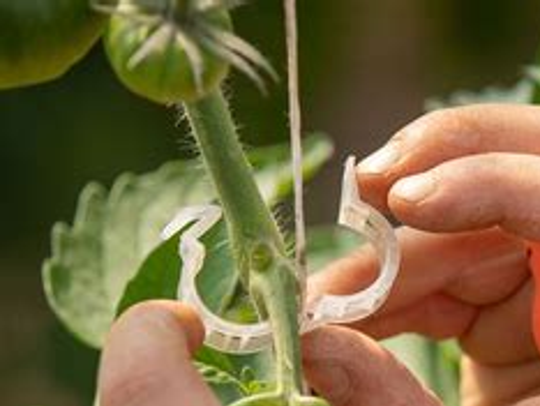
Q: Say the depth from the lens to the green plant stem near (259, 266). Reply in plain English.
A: Measured from the camera, the green plant stem near (259, 266) is 71.1 cm away.
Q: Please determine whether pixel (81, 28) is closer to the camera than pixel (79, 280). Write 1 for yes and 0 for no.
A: 1
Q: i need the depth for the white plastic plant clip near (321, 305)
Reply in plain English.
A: The photo places the white plastic plant clip near (321, 305) at a depth of 76.1 cm.
